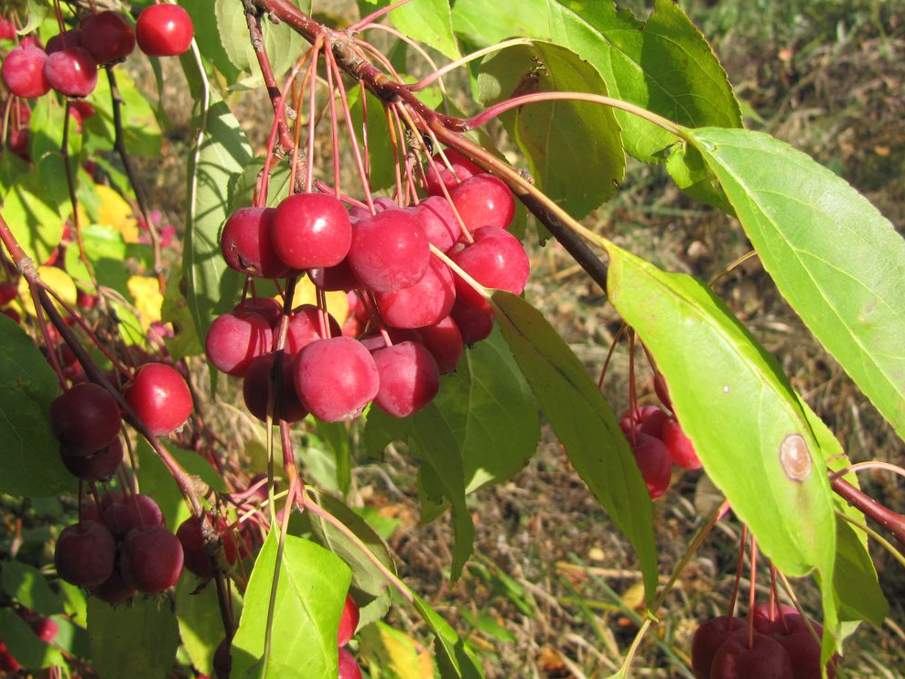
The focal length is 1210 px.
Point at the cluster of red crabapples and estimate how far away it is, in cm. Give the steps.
Location: (380, 289)
Edge pixels: (217, 367), (511, 219)
Size in pixels = √((511 - 217)² + (367 - 219)²) = 329 px
True size ≈ 7.1 cm
Depth = focal length × true size / size in pixels = 1210 × 7.1 / 329 = 26.1 cm
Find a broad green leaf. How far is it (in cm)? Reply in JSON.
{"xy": [852, 289], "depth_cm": 24.1}
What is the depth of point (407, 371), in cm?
25.8
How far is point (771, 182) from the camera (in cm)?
25.6
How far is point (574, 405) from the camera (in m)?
0.251
